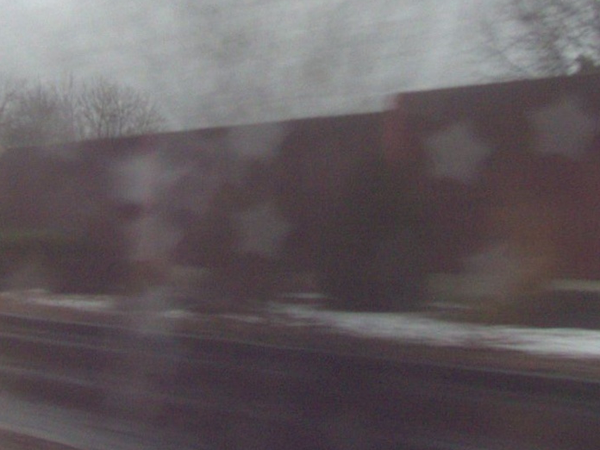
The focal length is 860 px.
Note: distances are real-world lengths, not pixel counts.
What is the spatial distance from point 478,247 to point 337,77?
766mm

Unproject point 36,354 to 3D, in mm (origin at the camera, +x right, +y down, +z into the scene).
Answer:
(-4772, 2296, 15249)

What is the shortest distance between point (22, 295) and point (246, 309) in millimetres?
4961

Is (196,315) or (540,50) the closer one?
(540,50)

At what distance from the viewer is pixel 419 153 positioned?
2.48 meters

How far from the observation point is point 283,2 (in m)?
2.55

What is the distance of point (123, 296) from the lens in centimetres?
1263

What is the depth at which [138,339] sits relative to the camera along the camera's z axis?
1053 cm

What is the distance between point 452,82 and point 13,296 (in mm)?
13337

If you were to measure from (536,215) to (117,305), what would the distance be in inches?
421

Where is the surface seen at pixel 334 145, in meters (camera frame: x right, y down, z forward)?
(0.10, -0.23, 2.53)

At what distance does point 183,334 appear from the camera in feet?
33.6

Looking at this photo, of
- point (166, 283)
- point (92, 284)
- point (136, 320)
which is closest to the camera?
point (136, 320)

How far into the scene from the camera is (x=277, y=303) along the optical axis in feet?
43.1

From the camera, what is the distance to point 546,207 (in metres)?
2.30

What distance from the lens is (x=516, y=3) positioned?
253 centimetres

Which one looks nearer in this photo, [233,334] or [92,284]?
[233,334]

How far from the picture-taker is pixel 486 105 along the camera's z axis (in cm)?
256

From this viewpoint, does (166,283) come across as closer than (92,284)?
Yes

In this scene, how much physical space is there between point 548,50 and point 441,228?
56 centimetres

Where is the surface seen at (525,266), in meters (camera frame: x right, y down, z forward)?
(0.58, 0.10, 2.30)

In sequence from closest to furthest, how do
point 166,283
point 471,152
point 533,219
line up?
point 533,219 < point 471,152 < point 166,283

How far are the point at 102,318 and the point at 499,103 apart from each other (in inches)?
384
